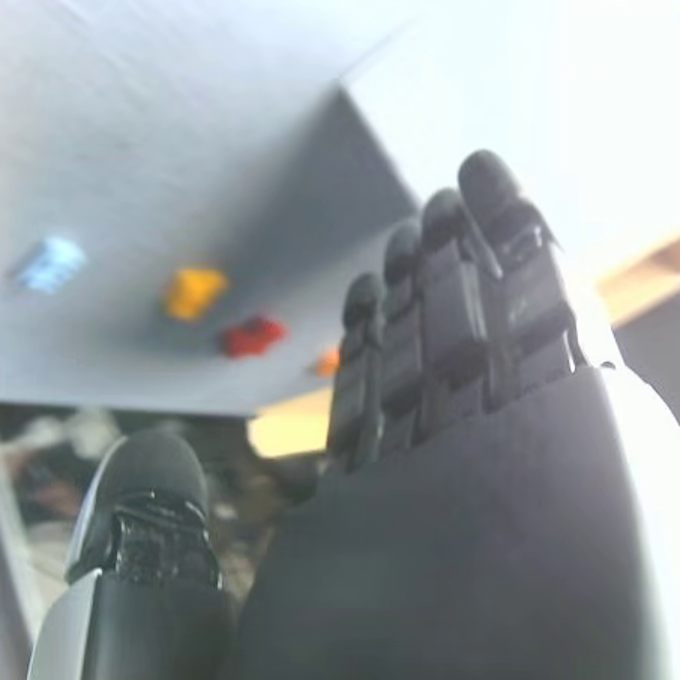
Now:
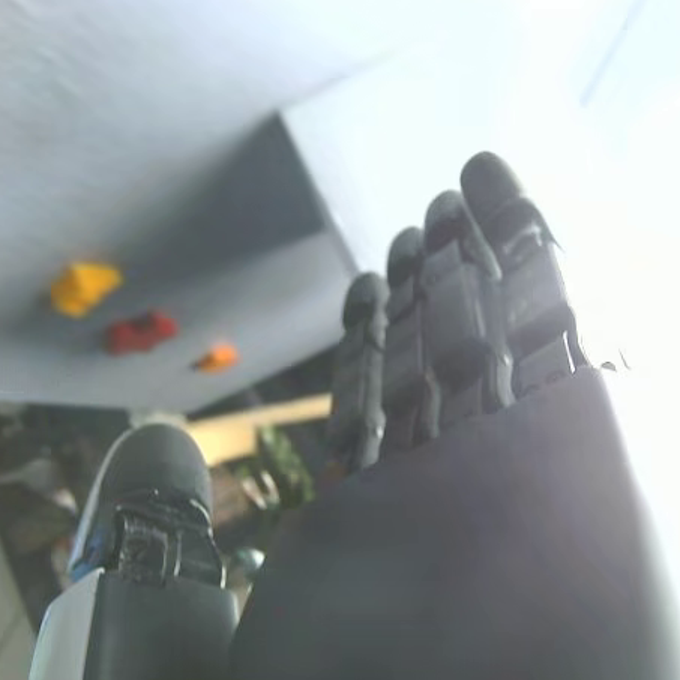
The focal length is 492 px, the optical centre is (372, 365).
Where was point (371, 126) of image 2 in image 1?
[435, 78]
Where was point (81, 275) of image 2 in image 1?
[189, 280]
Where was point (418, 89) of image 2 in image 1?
[483, 28]
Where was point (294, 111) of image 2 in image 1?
[356, 81]
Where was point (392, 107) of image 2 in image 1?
[456, 53]
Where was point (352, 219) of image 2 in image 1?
[421, 178]
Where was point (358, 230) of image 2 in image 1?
[428, 187]
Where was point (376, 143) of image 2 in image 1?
[441, 94]
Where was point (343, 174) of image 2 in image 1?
[409, 133]
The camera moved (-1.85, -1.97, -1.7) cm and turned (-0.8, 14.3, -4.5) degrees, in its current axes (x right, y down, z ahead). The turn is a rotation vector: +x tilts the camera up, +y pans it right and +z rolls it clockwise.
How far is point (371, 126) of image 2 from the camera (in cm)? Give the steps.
In image 1: (435, 78)
Lens distortion: small
Corrected for the turn = (435, 78) rotated by (0.8, -14.3, 4.5) degrees = (334, 72)
Disparity in y = 72 - 126 = -54 px
Pixels from centre = 72 - 365 = -293 px
Depth = (focal length · move down - pixels from centre · move ahead) / disparity = (492 · (-1.97) - (-293) · (-1.7)) / (-54) = (-969.24 - 498.1) / (-54) = -1467.34 / (-54) = 27.2 cm
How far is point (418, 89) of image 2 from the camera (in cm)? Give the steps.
In image 1: (483, 28)
Lens distortion: small
Corrected for the turn = (483, 28) rotated by (0.8, -14.3, 4.5) degrees = (385, 33)
Disparity in y = 33 - 89 = -56 px
Pixels from centre = 33 - 365 = -332 px
Depth = (focal length · move down - pixels from centre · move ahead) / disparity = (492 · (-1.97) - (-332) · (-1.7)) / (-56) = (-969.24 - 564.4) / (-56) = -1533.64 / (-56) = 27.4 cm
